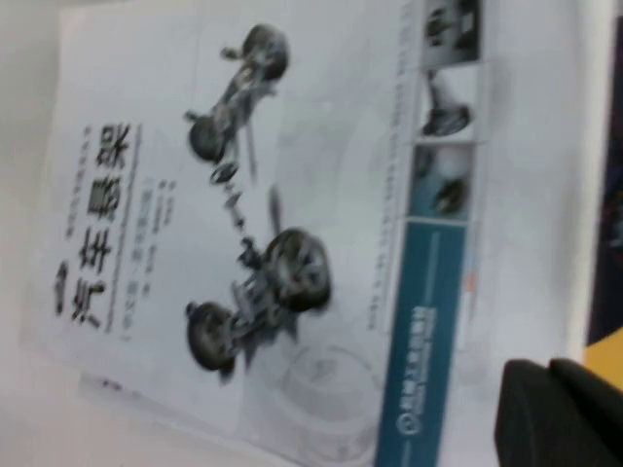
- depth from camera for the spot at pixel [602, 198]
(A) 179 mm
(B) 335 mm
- A
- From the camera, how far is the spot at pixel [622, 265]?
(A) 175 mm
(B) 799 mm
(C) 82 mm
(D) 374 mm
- A
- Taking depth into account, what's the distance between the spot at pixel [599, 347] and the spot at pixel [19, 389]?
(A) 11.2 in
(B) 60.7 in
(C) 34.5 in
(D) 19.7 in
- A
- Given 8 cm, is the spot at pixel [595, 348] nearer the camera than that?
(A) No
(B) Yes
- A
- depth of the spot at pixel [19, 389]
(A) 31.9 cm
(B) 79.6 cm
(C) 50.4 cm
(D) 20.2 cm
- A
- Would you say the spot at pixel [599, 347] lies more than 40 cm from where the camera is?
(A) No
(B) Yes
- A
